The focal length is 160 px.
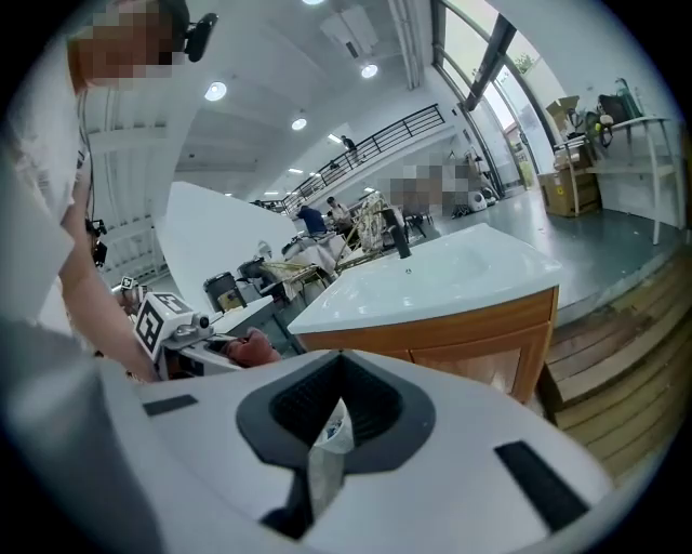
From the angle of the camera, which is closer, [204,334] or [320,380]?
[320,380]

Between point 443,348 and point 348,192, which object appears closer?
point 443,348

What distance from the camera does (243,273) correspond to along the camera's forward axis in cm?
316.4

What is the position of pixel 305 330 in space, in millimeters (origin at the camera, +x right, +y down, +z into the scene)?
(-101, 153, 416)

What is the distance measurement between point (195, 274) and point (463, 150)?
7172 mm

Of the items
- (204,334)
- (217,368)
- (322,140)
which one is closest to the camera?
(217,368)

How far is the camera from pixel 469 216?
2.69 metres

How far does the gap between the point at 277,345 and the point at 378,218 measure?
1.20 meters

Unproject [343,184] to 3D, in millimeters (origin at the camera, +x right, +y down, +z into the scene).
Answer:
(2, -3426, 5873)

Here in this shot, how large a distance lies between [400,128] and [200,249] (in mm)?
6671

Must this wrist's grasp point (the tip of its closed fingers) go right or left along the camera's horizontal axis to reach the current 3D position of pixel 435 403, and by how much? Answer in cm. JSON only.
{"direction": "right", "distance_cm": 4.0}

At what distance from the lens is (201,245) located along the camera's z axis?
8.836 ft

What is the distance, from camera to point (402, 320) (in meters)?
0.28

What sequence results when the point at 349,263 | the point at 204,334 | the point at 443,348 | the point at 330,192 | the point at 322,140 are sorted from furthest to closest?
the point at 330,192 → the point at 322,140 → the point at 349,263 → the point at 443,348 → the point at 204,334

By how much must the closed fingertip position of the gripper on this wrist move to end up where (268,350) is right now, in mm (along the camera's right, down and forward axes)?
(-77, 34, 59)

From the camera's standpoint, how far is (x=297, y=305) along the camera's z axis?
218.3 centimetres

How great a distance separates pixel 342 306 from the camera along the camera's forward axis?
16.87 inches

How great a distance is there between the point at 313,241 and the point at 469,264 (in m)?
1.57

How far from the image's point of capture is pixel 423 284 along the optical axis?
1.143 ft

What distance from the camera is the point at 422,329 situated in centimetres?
27.0

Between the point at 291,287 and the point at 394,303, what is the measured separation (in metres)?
1.85

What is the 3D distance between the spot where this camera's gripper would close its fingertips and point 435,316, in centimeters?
21.7

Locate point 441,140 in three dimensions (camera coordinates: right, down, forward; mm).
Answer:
(3107, -4198, 3846)

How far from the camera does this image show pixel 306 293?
2.08 metres

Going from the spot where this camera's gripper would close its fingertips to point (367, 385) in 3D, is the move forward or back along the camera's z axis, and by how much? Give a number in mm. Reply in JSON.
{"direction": "back", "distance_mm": 33}

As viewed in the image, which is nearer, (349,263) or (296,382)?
(296,382)

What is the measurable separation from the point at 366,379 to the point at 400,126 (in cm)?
665.3
